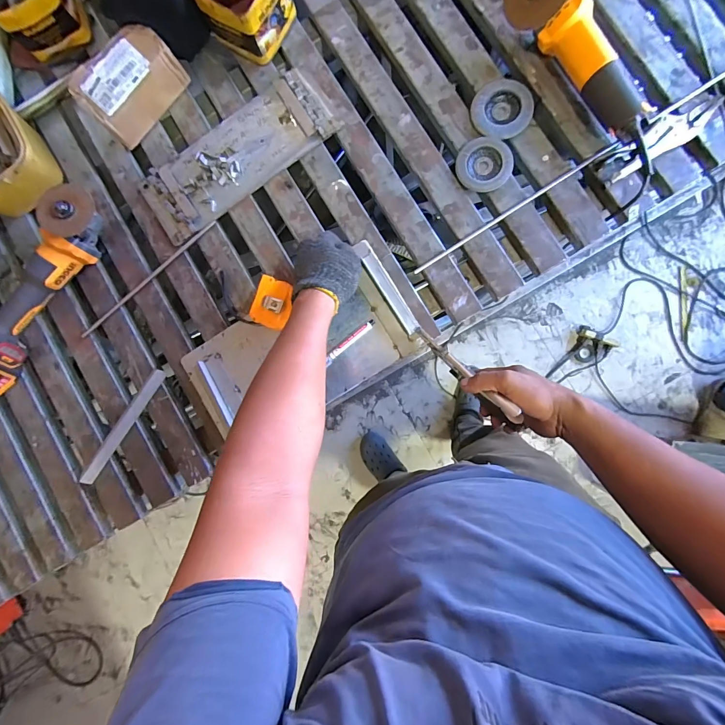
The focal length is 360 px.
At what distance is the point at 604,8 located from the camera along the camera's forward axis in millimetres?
561

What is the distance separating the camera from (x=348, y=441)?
1445 mm

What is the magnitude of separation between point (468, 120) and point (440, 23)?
0.17 metres

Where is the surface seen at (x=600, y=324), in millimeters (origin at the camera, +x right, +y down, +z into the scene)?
(891, -141, 1344)

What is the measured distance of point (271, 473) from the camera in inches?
12.94

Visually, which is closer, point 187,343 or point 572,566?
point 572,566

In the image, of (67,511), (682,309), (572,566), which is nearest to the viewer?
(572,566)

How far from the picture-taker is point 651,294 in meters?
1.31

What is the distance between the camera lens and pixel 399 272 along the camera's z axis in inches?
23.19

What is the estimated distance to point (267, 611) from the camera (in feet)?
0.80

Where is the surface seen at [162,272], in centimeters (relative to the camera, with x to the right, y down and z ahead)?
(-35.1, -15.9, 63.1)

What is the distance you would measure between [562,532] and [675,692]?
0.12m

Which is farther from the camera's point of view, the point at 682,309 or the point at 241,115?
the point at 682,309

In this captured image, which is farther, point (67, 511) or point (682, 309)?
point (682, 309)

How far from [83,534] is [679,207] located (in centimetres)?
200.1

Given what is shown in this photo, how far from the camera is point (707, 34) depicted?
1.799ft

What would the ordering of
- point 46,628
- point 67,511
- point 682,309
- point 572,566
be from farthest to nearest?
point 46,628 > point 682,309 > point 67,511 > point 572,566

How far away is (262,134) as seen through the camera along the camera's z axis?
2.006 feet

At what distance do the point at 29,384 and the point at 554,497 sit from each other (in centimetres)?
83.6

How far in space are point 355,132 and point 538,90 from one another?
29.6cm

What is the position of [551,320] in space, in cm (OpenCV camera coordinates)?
(72.2, -16.0, 137.0)

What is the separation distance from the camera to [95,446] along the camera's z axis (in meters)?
0.64

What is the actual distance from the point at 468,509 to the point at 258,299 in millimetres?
426
